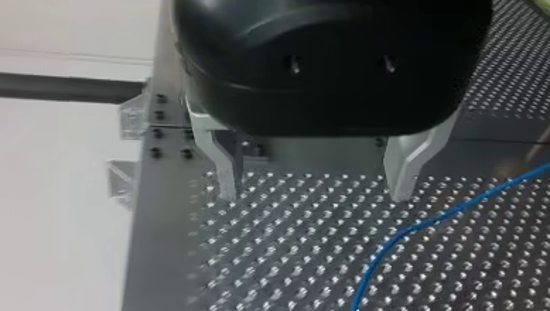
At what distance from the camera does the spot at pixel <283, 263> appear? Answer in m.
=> Around 0.354 meters
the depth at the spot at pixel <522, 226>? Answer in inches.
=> Around 17.0 inches
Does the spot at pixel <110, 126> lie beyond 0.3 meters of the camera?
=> Yes
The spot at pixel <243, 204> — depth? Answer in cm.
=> Around 39.4 centimeters
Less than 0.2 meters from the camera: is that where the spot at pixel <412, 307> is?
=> No
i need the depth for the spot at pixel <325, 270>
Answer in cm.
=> Around 35.5 centimeters
